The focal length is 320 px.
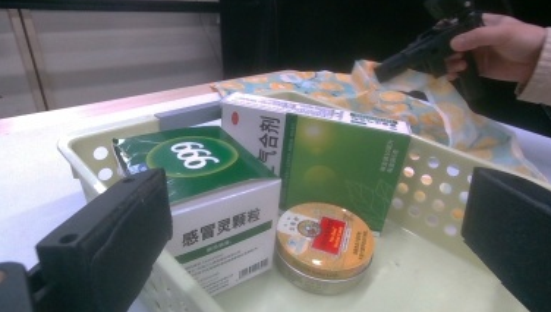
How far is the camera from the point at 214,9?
1.350 m

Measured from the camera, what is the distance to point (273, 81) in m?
0.620

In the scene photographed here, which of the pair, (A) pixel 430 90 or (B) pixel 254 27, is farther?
(B) pixel 254 27

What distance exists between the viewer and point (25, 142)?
346 millimetres

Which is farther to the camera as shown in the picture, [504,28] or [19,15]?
[19,15]

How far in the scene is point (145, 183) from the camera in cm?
8.4

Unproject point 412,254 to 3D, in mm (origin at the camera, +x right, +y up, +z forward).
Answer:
(108, -78, 247)

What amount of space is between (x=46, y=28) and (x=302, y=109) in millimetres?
1420

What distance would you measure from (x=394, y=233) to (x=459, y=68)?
9.75 inches

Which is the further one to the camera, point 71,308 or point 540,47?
point 540,47

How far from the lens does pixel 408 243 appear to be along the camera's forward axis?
0.256 meters

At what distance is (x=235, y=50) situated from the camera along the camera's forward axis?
5.067 feet

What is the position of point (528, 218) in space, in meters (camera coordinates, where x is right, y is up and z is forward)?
(0.056, -0.014, 0.068)

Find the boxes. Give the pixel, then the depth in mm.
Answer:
(208, 182), 176 mm

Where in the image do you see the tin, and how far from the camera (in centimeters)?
(326, 240), 21.9 centimeters

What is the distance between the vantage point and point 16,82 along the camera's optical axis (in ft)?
4.092

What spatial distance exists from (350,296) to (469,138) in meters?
0.305

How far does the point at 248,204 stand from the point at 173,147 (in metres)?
0.066

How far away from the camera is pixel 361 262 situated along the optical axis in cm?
20.4
